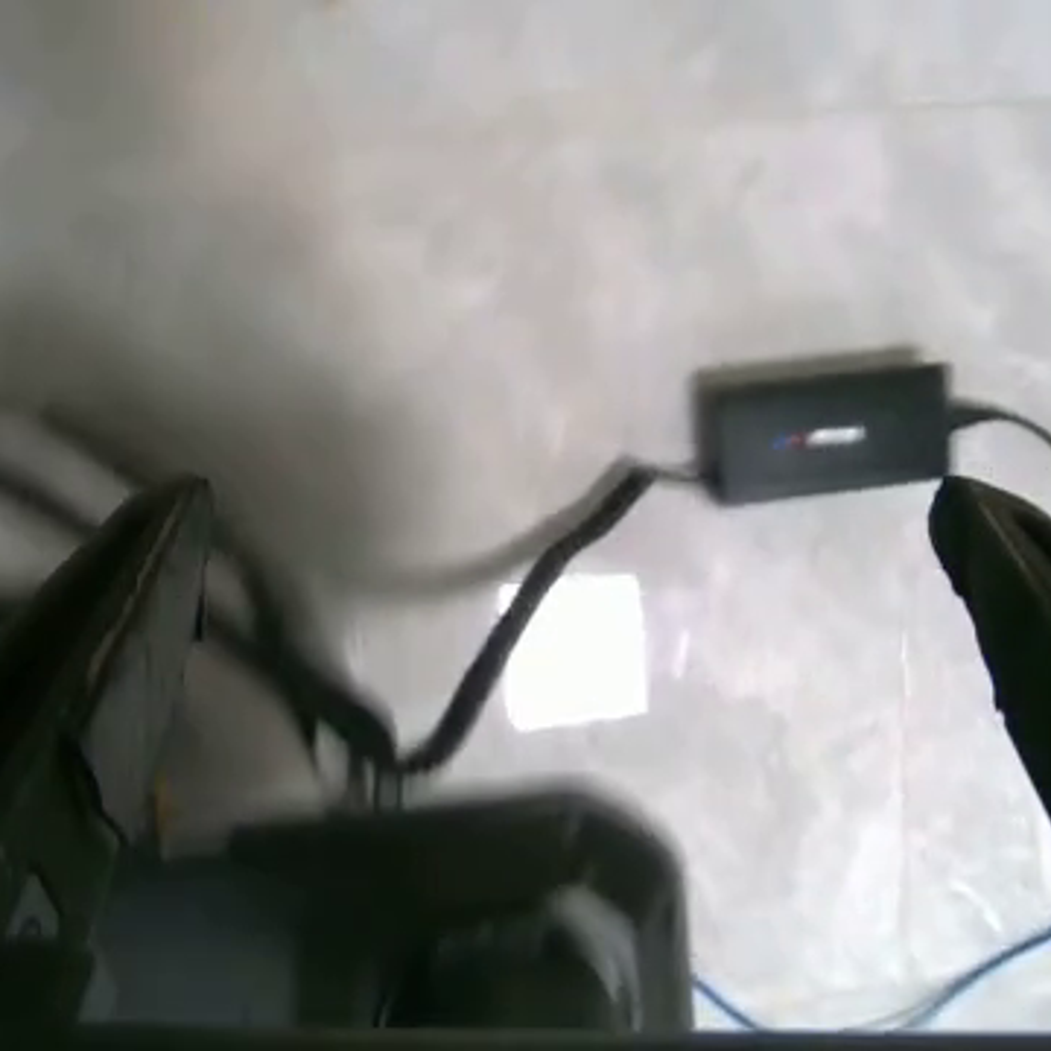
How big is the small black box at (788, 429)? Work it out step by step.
Actual span ≈ 20.9 cm
Endpoints: (698, 439), (947, 413)
Apparent span = √((947 − 698)² + (439 − 413)²) = 250 px
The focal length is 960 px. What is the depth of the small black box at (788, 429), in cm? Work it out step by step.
Distance from the camera = focal length × actual span / apparent span = 960 × 20.9 / 250 = 80.3 cm
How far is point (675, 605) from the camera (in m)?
0.838
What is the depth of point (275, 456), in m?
0.792
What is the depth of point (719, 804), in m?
0.872
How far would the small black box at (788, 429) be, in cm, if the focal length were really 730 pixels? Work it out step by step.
Distance from the camera = focal length × actual span / apparent span = 730 × 20.9 / 250 = 61.0 cm
